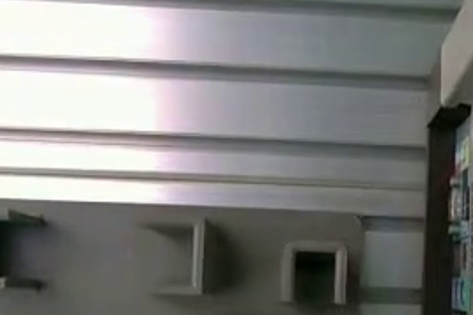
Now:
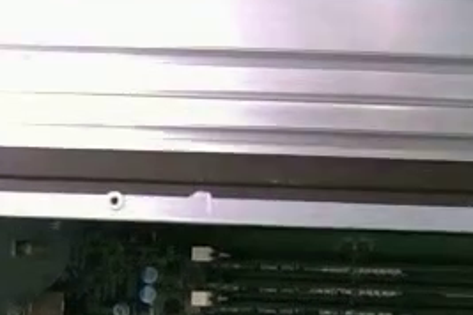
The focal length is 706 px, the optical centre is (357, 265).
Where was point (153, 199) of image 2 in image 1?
out of view
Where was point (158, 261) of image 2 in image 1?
out of view
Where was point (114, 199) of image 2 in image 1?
out of view
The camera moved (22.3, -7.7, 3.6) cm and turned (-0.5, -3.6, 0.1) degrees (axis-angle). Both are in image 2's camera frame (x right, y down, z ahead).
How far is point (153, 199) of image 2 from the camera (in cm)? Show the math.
Match in image 1: out of view, so can't triangulate
Estimated depth ≈ 18.3 cm
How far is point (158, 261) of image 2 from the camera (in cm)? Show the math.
Match in image 1: out of view, so can't triangulate
Estimated depth ≈ 33.2 cm
